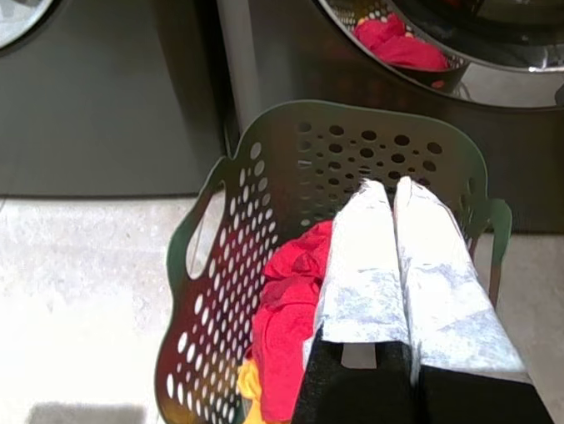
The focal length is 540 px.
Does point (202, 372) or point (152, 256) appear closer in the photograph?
point (202, 372)

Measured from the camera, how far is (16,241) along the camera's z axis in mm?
915

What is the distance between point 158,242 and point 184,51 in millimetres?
331

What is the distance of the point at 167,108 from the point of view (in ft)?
2.497

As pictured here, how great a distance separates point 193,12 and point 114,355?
48.1cm

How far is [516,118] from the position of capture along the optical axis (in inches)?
25.40

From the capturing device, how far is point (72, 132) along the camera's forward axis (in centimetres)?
80.4

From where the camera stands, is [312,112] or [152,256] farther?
[152,256]

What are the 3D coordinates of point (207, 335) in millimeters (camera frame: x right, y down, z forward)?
(-77, 129, 573)

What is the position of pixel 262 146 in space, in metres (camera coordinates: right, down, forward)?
(-0.022, -0.078, 0.647)

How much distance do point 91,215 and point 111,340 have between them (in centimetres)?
23.1

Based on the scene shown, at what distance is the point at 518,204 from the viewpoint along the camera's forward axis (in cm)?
78.8

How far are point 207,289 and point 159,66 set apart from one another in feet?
1.024

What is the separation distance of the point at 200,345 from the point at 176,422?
0.302ft

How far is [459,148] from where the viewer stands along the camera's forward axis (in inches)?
23.77

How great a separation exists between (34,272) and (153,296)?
195mm

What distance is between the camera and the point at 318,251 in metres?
0.692

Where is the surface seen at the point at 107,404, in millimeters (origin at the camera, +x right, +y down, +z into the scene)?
(-236, 262, 757)

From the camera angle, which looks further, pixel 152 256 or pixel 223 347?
pixel 152 256

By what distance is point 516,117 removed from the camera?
25.40 inches

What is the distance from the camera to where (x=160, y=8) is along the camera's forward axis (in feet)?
2.101
